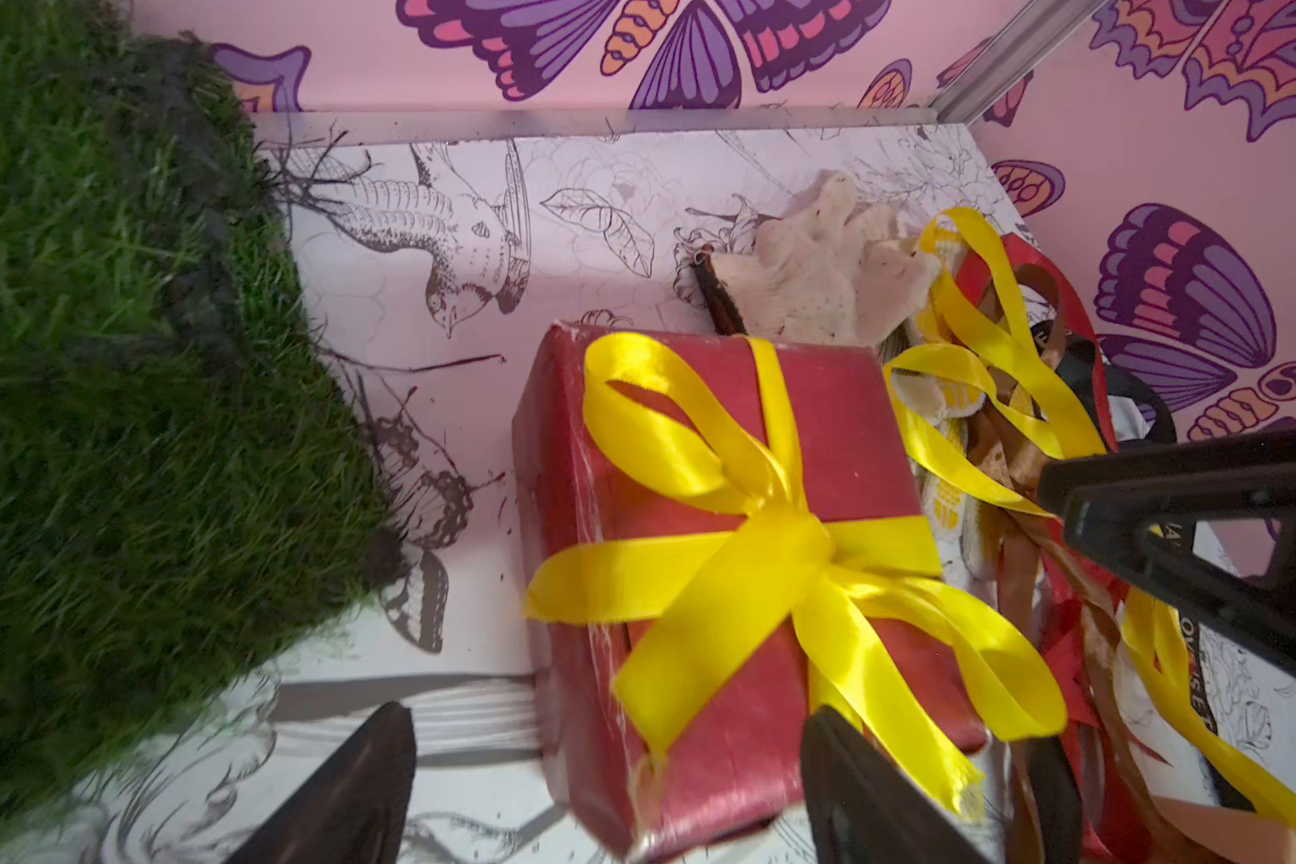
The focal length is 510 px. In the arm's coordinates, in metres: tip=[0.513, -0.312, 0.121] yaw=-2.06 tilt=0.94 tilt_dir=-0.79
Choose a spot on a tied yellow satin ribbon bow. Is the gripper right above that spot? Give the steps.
Tied yellow satin ribbon bow: at (775, 535)
Where the gripper would land: (501, 709)
Offset right in the image ≈ 0.040 m
Offset up in the image ≈ 0.038 m
Image right, in the arm's axes = (cos(yaw), sin(yaw)) = (cos(-2.06), sin(-2.06)) = (-0.470, -0.883)
Image up, in the arm's axes = (-sin(yaw), cos(yaw)) = (0.883, -0.470)
Move = offset right * image right + offset up * image up = 0.040 * (-0.470, -0.883) + 0.038 * (0.883, -0.470) = (0.015, -0.053) m
Target = tip + move = (0.513, -0.312) + (0.015, -0.053) = (0.528, -0.365) m
Length of the move = sqrt(0.015^2 + (-0.053)^2) = 0.055 m
Lined up (within 0.02 m)? 0.055 >= 0.02, so no
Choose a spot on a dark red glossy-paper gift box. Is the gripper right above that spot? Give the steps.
Dark red glossy-paper gift box: at (852, 439)
Where the gripper would land: (501, 709)
Offset right in the image ≈ 0.100 m
Offset up in the image ≈ 0.082 m
Image right, in the arm's axes = (cos(yaw), sin(yaw)) = (cos(-2.06), sin(-2.06)) = (-0.470, -0.883)
Image up, in the arm's axes = (-sin(yaw), cos(yaw)) = (0.883, -0.470)
Move = offset right * image right + offset up * image up = 0.100 * (-0.470, -0.883) + 0.082 * (0.883, -0.470) = (0.025, -0.127) m
Target = tip + move = (0.513, -0.312) + (0.025, -0.127) = (0.538, -0.439) m
Length of the move = sqrt(0.025^2 + (-0.127)^2) = 0.129 m
Lined up (within 0.02 m)? 0.129 >= 0.02, so no
